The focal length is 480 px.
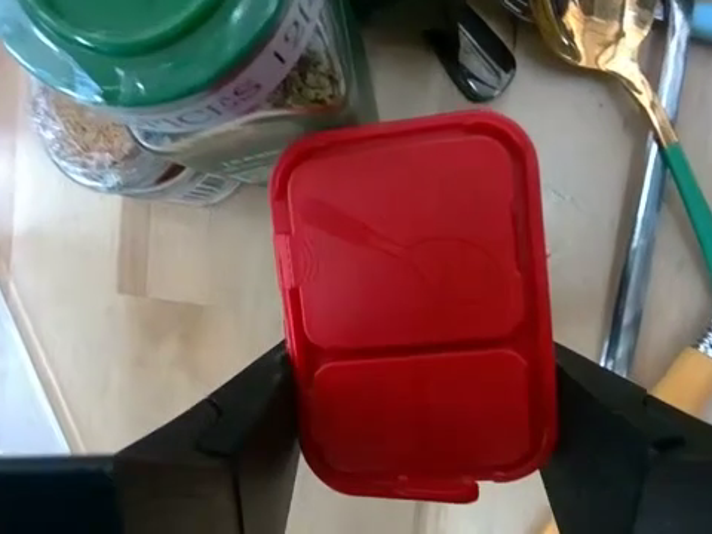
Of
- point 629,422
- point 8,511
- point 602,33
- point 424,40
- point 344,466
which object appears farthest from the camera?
point 424,40

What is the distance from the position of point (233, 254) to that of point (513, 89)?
0.358 ft

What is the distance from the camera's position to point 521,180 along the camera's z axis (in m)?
0.080

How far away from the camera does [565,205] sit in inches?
6.04

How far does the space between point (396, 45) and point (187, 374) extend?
0.136 meters

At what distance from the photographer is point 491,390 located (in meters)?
0.081

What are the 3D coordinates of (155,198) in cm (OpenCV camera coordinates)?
(-5.7, -2.0, 13.8)

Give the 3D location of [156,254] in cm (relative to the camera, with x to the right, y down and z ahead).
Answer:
(-7.2, -0.5, 17.5)

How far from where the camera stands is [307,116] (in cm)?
7.8

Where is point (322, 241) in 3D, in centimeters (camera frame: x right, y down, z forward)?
(-0.6, -0.5, 8.5)

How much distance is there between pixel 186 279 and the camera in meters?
0.174

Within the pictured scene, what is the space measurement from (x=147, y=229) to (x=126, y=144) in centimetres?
6.8

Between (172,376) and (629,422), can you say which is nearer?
(629,422)

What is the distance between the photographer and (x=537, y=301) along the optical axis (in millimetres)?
81

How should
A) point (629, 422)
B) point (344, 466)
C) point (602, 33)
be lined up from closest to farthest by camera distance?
1. point (629, 422)
2. point (344, 466)
3. point (602, 33)

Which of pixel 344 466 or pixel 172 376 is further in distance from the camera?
pixel 172 376

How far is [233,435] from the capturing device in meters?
0.064

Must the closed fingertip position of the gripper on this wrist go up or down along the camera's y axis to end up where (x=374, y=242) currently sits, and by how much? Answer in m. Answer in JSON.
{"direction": "up", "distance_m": 0.024}

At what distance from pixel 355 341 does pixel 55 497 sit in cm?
5.4

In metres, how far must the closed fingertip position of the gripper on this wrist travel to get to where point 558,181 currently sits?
0.084

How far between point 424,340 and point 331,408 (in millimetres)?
21

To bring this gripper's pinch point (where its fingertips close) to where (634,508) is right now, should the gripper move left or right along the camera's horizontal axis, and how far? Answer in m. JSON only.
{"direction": "right", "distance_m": 0.025}

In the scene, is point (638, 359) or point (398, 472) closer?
point (398, 472)

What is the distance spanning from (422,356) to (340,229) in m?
0.026

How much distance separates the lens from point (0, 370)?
0.612ft

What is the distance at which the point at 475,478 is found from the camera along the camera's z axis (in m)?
0.083

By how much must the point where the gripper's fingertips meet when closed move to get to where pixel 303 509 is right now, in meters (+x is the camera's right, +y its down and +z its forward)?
(-0.032, 0.068, 0.064)
